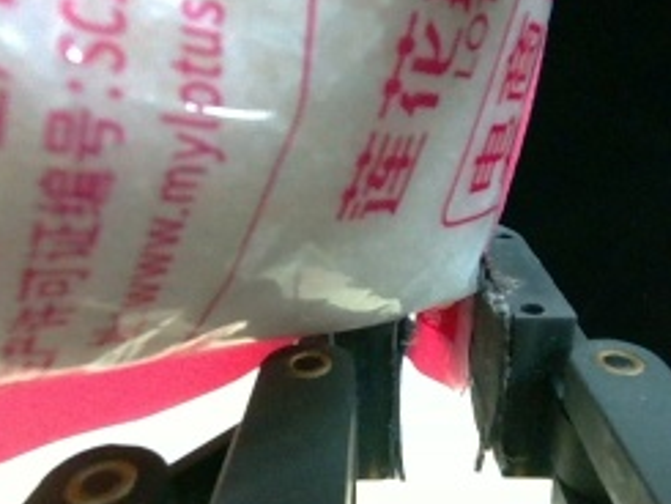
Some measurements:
Operator: How much greater is the camera distance to the point at 475,245 than to the point at 472,26? Tell me briefly.
Robot: 2.3 centimetres farther.
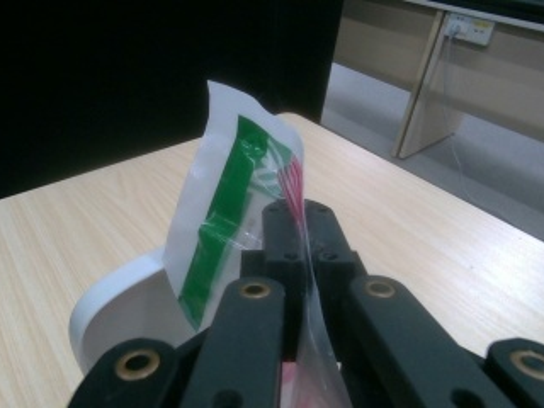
Operator: How much greater is the camera distance to the point at 464,99 than to the green strip @ 226,218? Tell me briefly.
Robot: 149.0 centimetres farther.
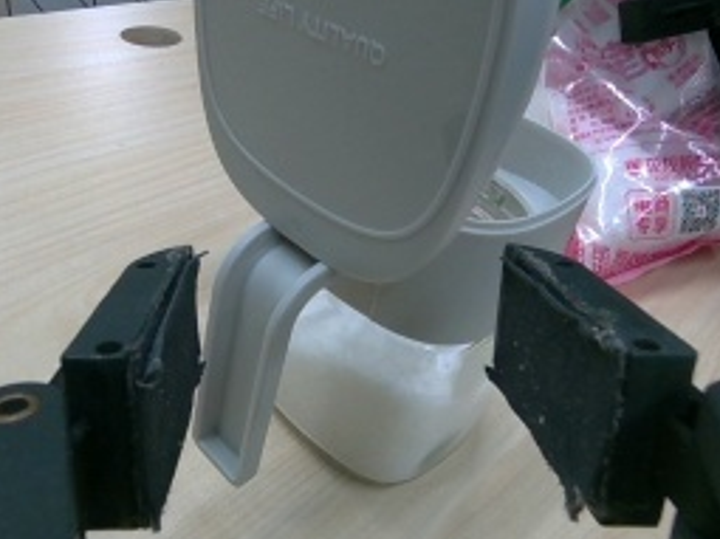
Operator: How much greater is the camera distance to the point at 619,213 than to the container @ 396,373? Tell me briefly.
Robot: 13.0 centimetres farther.
